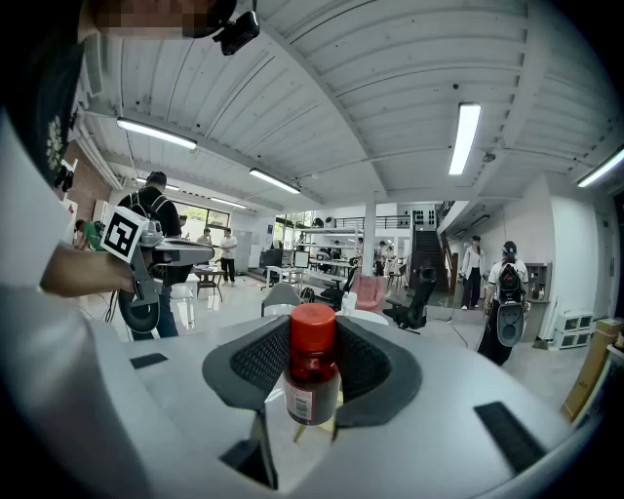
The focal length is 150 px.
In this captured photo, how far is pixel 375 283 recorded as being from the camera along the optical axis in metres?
2.917

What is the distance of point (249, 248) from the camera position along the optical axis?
6257 millimetres

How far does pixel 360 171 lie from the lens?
2672 millimetres

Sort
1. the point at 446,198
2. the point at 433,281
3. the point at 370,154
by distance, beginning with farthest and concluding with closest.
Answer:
1. the point at 446,198
2. the point at 370,154
3. the point at 433,281

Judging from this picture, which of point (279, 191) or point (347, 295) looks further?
point (279, 191)

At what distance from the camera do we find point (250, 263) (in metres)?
6.217

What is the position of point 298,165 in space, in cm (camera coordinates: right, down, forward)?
(-27.7, -161.5, 274.1)

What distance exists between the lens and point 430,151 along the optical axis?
1606mm

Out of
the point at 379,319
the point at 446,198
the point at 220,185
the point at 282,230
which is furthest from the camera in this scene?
the point at 282,230

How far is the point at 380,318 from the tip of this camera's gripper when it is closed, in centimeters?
148.5

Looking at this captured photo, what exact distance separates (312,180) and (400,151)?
2041 millimetres

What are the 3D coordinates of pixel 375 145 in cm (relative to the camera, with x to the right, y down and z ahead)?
(96.1, -152.1, 189.4)

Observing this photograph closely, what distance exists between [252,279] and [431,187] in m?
6.310

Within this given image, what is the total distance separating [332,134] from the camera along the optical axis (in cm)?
181.2

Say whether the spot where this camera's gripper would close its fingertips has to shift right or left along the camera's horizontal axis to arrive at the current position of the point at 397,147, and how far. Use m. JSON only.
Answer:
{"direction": "right", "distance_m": 1.288}

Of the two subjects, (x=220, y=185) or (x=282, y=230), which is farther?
(x=282, y=230)

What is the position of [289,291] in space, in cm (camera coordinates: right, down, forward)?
(-30.6, 60.3, 185.4)

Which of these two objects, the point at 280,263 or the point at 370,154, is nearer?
the point at 370,154

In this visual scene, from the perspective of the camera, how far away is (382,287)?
265.8 centimetres

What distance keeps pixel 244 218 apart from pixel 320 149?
4.989 meters

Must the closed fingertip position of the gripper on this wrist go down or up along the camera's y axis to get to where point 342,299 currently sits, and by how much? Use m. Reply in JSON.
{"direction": "down", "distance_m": 0.464}

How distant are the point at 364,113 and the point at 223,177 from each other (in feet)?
11.805

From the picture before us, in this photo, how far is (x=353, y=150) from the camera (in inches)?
82.80

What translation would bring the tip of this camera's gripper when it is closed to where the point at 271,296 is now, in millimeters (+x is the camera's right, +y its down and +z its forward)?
(-503, 584, 1633)

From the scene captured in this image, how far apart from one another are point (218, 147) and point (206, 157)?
0.687 m

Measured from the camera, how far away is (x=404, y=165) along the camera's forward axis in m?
2.193

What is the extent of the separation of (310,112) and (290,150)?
911 mm
